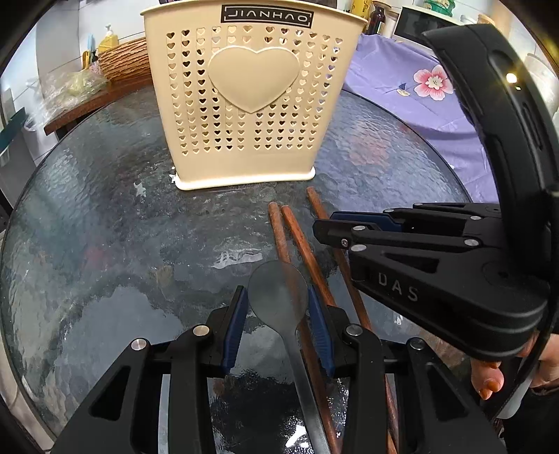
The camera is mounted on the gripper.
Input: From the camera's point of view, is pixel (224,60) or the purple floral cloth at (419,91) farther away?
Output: purple floral cloth at (419,91)
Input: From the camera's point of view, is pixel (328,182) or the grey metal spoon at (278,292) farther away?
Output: pixel (328,182)
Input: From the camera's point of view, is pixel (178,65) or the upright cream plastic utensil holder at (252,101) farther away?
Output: upright cream plastic utensil holder at (252,101)
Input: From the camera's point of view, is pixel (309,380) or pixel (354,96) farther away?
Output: pixel (354,96)
